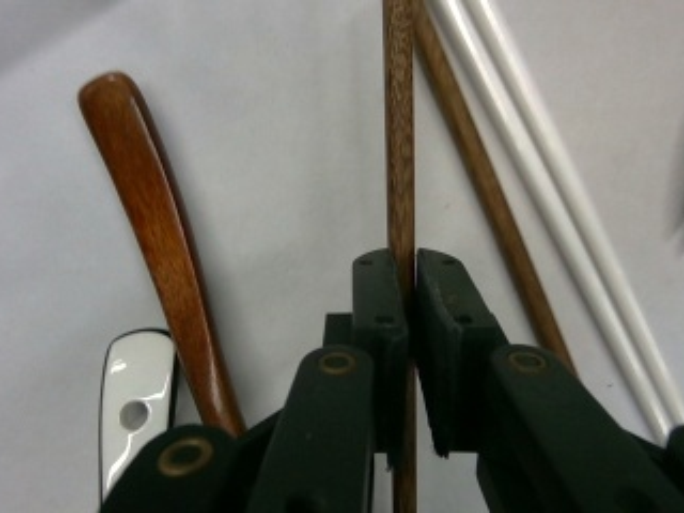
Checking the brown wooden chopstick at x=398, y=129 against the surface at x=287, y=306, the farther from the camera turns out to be the surface at x=287, y=306.
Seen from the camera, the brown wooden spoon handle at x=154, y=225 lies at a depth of 4.6 inches.
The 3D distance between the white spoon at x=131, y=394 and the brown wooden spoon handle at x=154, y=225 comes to 1.6 inches.
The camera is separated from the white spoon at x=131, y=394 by 4.4 inches.
